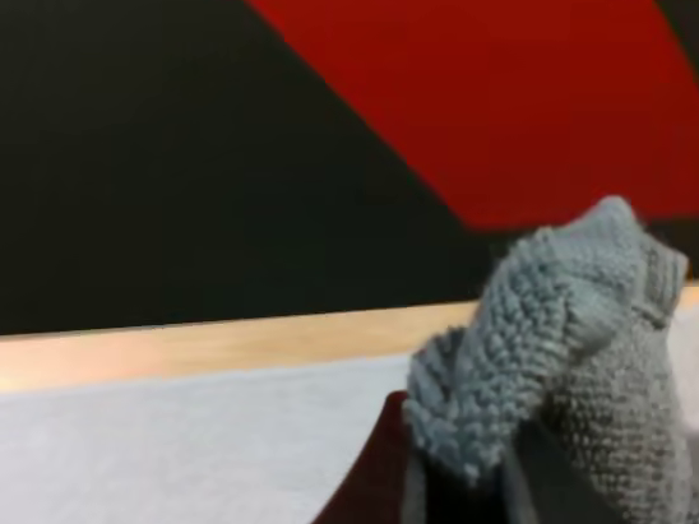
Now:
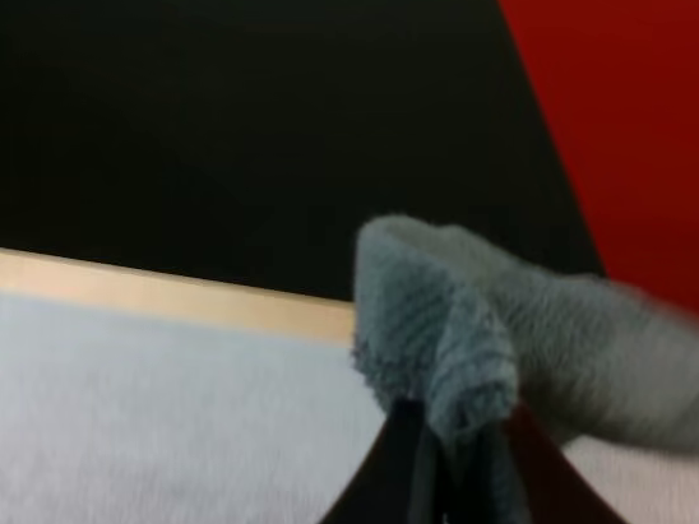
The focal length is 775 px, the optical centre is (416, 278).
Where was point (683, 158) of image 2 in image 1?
[470, 57]
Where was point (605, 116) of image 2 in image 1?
[370, 31]
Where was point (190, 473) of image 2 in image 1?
out of view
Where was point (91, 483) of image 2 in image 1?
out of view
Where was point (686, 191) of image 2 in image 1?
[488, 91]
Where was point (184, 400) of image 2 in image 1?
out of view
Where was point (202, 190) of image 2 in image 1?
out of view
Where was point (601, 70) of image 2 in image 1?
out of view
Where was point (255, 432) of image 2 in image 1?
out of view
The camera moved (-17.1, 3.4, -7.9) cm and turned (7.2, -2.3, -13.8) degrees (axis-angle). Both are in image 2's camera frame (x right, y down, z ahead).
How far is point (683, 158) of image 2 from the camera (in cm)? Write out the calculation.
Match in image 1: (470, 57)
Lens distortion: small
Corrected for the turn = (470, 57) rotated by (-7.2, 2.3, 13.8) degrees = (538, 180)
Parallax in x = 538 − 683 = -145 px
Pixels from centre = 538 − 416 = 122 px
Depth = (focal length × move right − pixels from centre × move ahead) ÷ parallax = (775 × (-17.1) − 122 × (-7.9)) ÷ (-145) = (-13252.5 − (-963.8)) ÷ (-145) = -12288.7 ÷ (-145) = 84.7 cm
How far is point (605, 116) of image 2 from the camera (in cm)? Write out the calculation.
Match in image 1: (370, 31)
Lens distortion: small
Corrected for the turn = (370, 31) rotated by (-7.2, 2.3, 13.8) degrees = (449, 134)
Parallax in x = 449 − 605 = -156 px
Pixels from centre = 449 − 416 = 33 px
Depth = (focal length × move right − pixels from centre × move ahead) ÷ parallax = (775 × (-17.1) − 33 × (-7.9)) ÷ (-156) = (-13252.5 − (-260.7)) ÷ (-156) = -12991.8 ÷ (-156) = 83.3 cm
